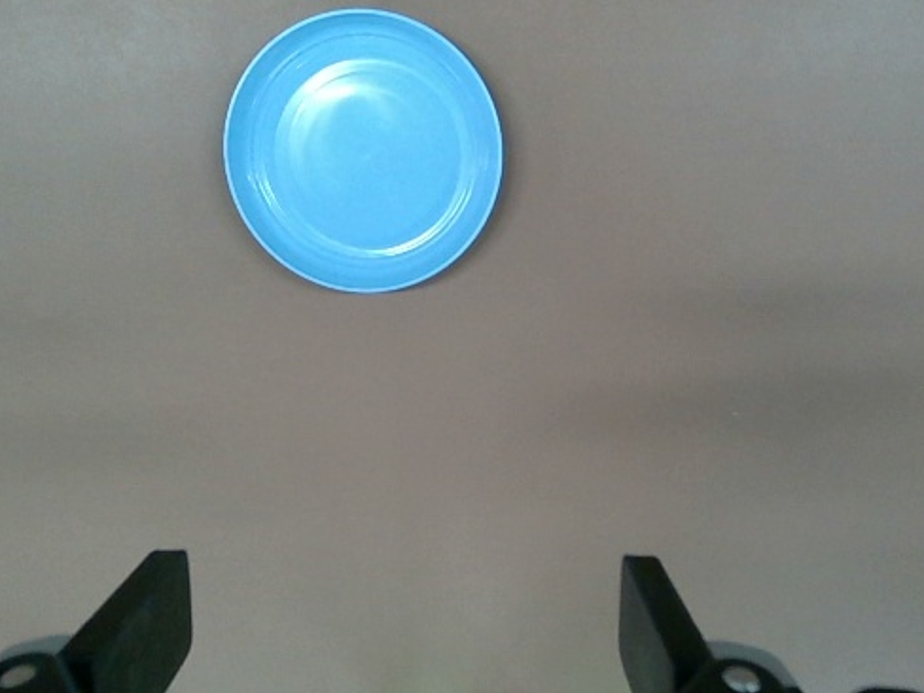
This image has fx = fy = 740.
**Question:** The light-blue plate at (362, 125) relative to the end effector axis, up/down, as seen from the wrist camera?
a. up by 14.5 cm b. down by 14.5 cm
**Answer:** a.

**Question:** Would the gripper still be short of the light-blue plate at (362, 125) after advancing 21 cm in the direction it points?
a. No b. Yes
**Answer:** b.

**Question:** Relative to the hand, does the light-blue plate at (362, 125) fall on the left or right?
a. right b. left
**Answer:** b.

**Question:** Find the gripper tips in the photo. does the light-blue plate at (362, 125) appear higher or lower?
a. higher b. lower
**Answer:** a.

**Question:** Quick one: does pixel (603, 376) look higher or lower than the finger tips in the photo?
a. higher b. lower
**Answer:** a.

